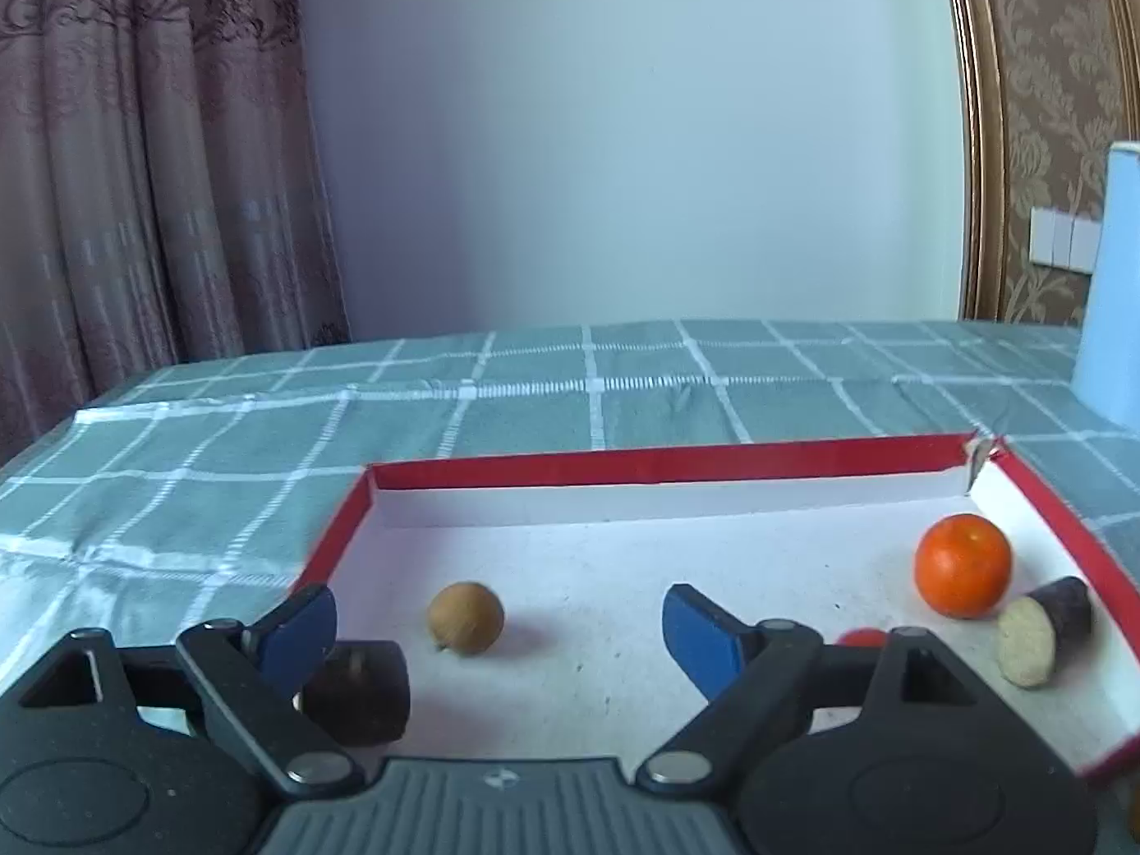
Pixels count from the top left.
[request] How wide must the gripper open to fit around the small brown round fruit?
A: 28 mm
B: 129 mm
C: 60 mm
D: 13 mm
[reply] A
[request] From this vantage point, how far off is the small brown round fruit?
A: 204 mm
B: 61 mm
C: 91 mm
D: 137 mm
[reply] A
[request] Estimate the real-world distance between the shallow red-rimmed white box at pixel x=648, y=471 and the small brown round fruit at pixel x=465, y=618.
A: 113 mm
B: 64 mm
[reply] A
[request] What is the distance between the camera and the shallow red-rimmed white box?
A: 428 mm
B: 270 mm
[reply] B
